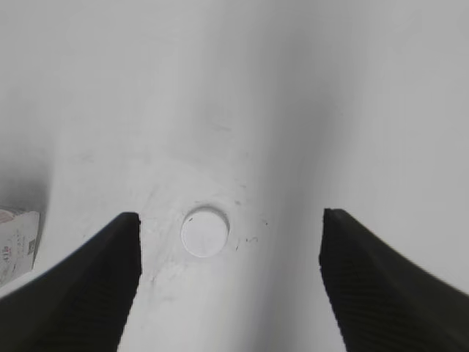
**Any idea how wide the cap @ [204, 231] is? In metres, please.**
Close to 0.040 metres.

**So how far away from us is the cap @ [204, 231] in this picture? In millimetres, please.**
It's roughly 303 millimetres from the lens.

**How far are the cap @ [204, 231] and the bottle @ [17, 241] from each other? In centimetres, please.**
~13.9 centimetres

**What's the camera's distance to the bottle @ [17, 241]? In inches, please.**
It's 10.5 inches away.

